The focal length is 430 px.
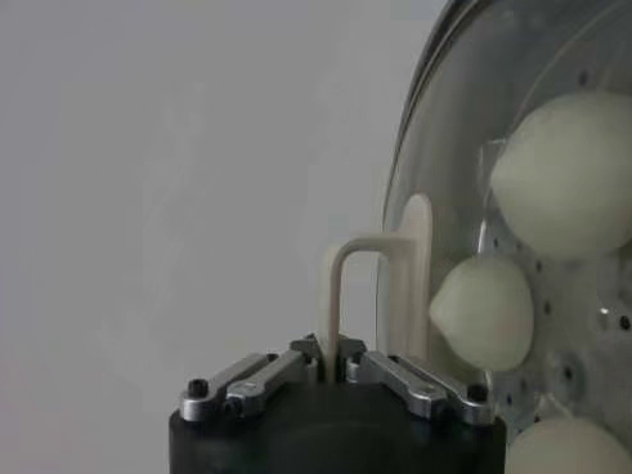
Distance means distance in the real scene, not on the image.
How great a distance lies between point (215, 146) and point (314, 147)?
121 millimetres

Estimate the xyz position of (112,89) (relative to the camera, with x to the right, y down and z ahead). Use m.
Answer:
(-0.245, -0.177, 0.505)

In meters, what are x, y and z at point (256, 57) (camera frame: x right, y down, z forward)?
(-0.073, -0.219, 0.519)

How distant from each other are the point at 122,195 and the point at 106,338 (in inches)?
6.92

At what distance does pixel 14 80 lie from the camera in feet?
1.624

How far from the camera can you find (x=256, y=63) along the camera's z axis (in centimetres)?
52.0

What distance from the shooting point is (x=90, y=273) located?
508mm

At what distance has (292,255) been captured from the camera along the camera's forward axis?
1.734ft

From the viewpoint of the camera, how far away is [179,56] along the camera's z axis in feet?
1.678

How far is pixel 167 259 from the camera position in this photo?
51.6cm

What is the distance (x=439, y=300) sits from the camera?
29.6 centimetres

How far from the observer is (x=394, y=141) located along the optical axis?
534 mm

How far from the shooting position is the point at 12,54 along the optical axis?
0.494 m

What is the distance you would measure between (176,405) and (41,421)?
0.165 m

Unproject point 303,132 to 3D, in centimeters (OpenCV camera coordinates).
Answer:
(-1.6, -12.9, 52.6)

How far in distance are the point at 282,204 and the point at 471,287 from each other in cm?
29.4

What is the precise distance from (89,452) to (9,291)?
22.0 cm

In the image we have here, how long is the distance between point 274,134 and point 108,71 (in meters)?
0.212
